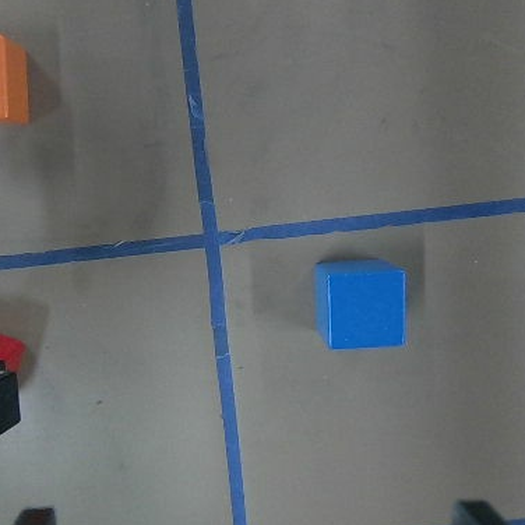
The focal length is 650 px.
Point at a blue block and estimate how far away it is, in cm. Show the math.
Pixel: (359, 295)
Endpoints: (360, 260), (360, 348)
Span in the image = 348 - 260 = 88 px
Real span ~ 6.0 cm
Distance = focal length * real span / span in the image = 650 * 6.0 / 88 = 44.3 cm
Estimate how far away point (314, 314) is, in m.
0.460
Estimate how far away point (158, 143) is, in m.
0.441
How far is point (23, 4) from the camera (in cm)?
42.5
